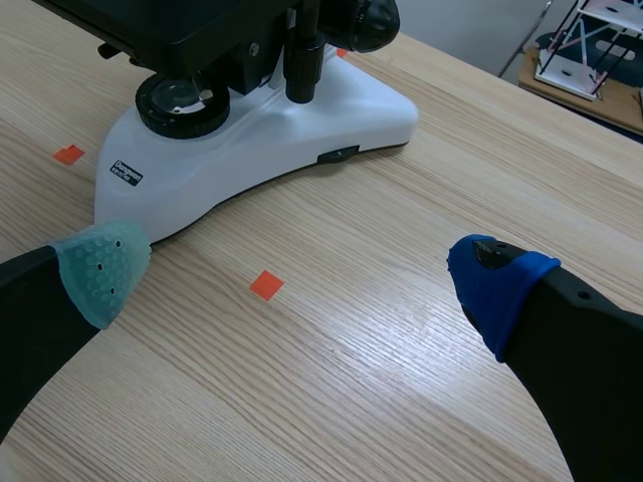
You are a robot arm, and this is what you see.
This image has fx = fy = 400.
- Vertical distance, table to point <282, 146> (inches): 1.8
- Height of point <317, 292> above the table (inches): 0.0
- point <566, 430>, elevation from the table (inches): 8.0
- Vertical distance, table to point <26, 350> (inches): 7.7
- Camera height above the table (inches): 11.1
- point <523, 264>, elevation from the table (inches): 8.2
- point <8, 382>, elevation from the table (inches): 7.6
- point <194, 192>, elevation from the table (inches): 1.8
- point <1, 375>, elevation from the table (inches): 7.8
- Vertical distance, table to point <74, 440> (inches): 0.0
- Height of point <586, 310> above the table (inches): 8.6
